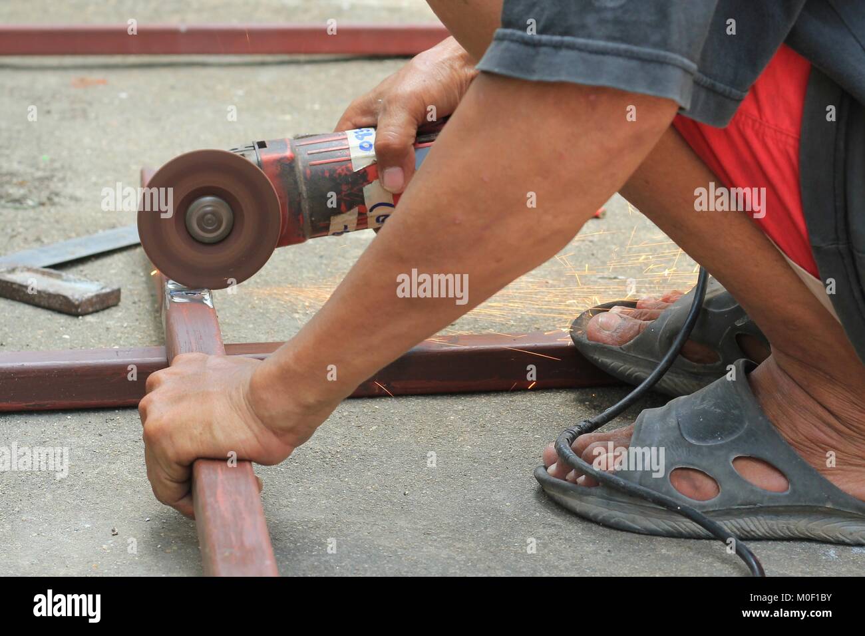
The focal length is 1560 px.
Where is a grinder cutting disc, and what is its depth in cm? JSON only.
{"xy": [211, 219], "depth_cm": 116.5}
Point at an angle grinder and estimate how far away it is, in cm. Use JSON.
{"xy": [262, 203], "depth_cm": 115.9}
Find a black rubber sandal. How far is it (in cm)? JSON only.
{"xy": [663, 336], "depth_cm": 118.7}
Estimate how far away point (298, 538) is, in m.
1.03
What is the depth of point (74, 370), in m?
1.16
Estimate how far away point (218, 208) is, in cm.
116.1
